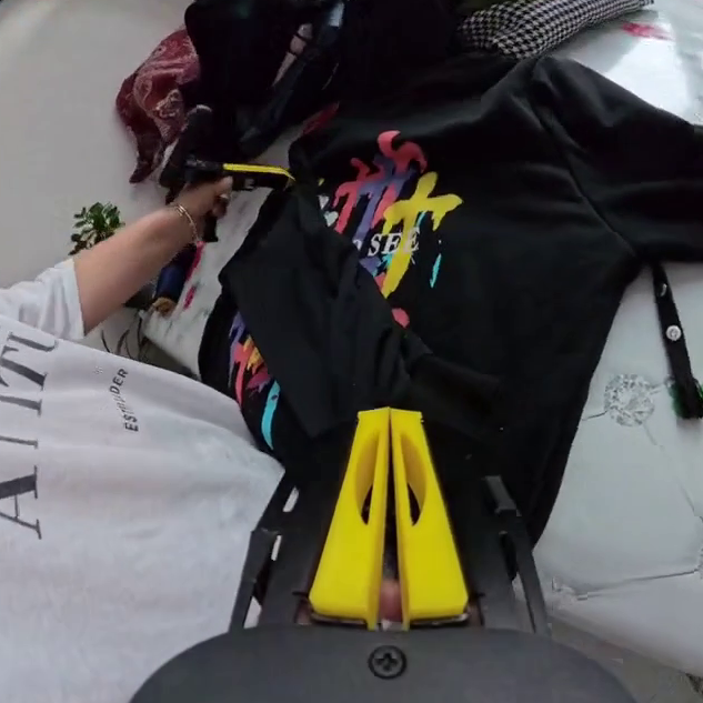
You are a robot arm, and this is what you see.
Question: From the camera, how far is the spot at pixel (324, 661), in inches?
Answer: 1.3

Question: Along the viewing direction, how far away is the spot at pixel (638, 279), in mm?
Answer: 214

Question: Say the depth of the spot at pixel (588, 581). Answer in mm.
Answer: 163

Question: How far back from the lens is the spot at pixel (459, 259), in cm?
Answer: 32.7

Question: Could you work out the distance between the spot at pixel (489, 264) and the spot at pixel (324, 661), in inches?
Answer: 13.2

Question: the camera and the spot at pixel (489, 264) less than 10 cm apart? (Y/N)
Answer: N.

